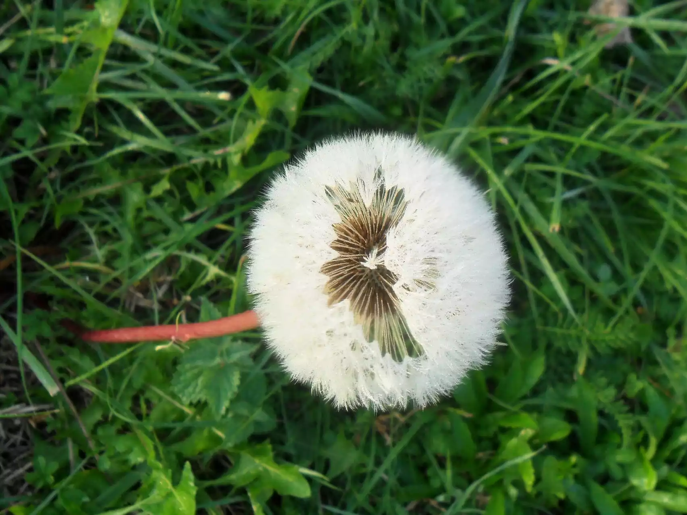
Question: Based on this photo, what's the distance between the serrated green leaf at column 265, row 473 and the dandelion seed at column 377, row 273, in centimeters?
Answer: 5.3

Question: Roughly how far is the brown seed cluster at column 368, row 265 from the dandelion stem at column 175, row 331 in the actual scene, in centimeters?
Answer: 4.6

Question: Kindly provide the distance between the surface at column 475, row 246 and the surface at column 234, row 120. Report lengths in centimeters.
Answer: 6.2

